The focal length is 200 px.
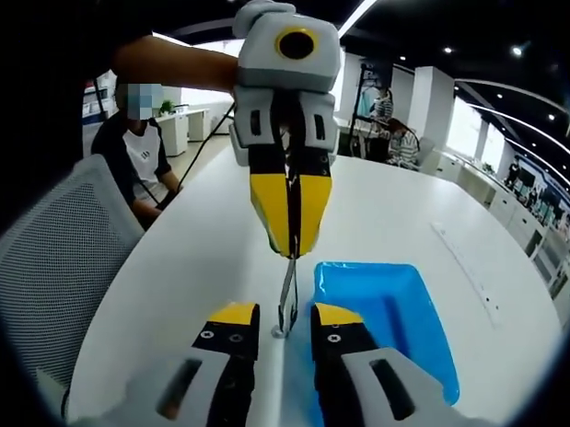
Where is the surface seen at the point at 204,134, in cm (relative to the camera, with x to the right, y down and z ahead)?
(-176.7, -174.5, 379.9)

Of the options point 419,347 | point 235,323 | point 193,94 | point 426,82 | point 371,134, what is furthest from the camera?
point 193,94

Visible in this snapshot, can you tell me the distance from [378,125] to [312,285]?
2248mm

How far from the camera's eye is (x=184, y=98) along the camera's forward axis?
3.684 m

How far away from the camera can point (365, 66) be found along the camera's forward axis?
4.587 ft

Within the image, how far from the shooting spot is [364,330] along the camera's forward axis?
73mm

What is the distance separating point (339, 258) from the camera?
263mm

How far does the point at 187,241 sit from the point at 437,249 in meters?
0.444

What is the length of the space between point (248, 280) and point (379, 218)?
0.939 feet

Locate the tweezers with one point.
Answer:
(287, 291)

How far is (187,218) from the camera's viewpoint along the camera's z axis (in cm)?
30.5

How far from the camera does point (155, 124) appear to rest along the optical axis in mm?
657

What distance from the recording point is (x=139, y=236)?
10.01 inches

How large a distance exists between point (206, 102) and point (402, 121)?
457.1cm

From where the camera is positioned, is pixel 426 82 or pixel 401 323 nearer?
pixel 401 323

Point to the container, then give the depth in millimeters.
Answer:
(383, 314), 181 millimeters

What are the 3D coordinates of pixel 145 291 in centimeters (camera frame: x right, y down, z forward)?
(-16.7, 9.2, 17.5)

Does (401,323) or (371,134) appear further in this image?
(371,134)

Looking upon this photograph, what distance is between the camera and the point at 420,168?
175.5 centimetres
